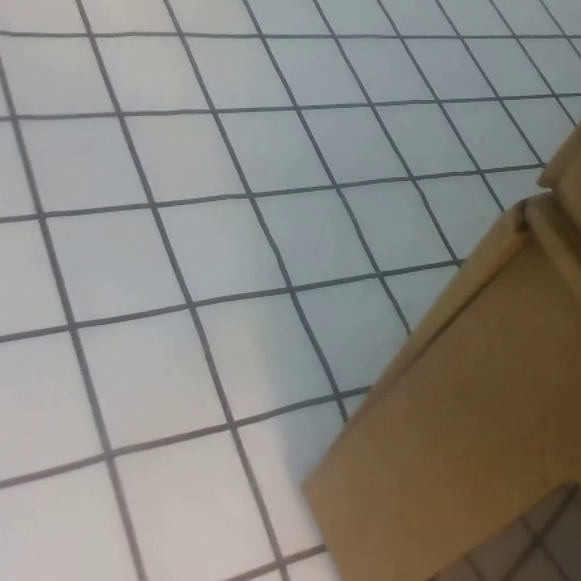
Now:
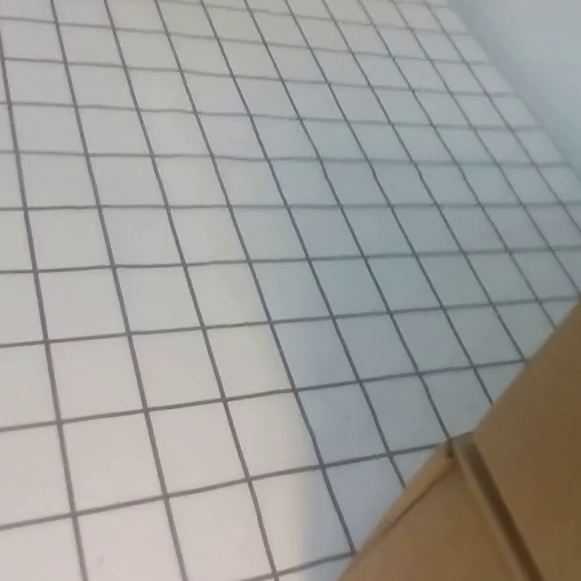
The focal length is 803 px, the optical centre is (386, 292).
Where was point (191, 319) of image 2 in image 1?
[104, 105]
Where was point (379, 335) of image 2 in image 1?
[358, 132]
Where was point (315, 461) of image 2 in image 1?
[280, 284]
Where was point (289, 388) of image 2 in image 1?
[245, 194]
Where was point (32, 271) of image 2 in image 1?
out of view
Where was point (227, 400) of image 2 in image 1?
[158, 207]
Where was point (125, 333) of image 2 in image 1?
[11, 120]
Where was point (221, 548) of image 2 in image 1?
[158, 393]
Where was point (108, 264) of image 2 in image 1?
out of view
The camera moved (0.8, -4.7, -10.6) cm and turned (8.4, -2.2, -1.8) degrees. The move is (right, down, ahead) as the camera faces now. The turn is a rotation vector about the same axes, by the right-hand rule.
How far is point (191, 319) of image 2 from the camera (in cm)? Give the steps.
Same point in image 1: (104, 105)
Lens distortion: small
With the camera's turn undone = (104, 105) rotated by (-8.4, 2.2, 1.8) degrees = (148, 219)
Shift in y = 219 − 319 = -100 px
Pixels from centre = 219 − 292 = -73 px
Depth = (focal length × move down − pixels from centre × move ahead) ÷ shift = (803 × (-4.7) − (-73) × (-10.6)) ÷ (-100) = (-3774.1 − 773.8) ÷ (-100) = -4547.9 ÷ (-100) = 45.5 cm
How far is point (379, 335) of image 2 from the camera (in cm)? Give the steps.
Same point in image 1: (358, 132)
Lens distortion: small
With the camera's turn undone = (358, 132) rotated by (-8.4, 2.2, 1.8) degrees = (392, 252)
Shift in y = 252 − 335 = -83 px
Pixels from centre = 252 − 292 = -40 px
Depth = (focal length × move down − pixels from centre × move ahead) ÷ shift = (803 × (-4.7) − (-40) × (-10.6)) ÷ (-83) = (-3774.1 − 424) ÷ (-83) = -4198.1 ÷ (-83) = 50.6 cm
